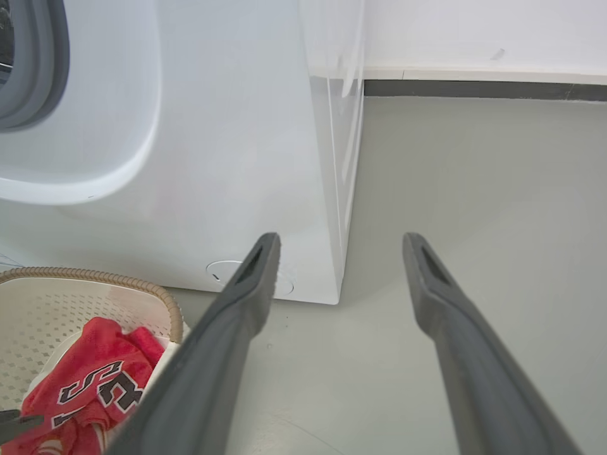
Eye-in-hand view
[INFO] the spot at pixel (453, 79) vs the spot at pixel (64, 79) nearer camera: the spot at pixel (64, 79)
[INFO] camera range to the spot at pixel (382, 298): 18.5 inches
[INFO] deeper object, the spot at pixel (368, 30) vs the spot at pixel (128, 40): the spot at pixel (368, 30)
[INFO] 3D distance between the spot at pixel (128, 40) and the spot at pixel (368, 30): 25.5 inches
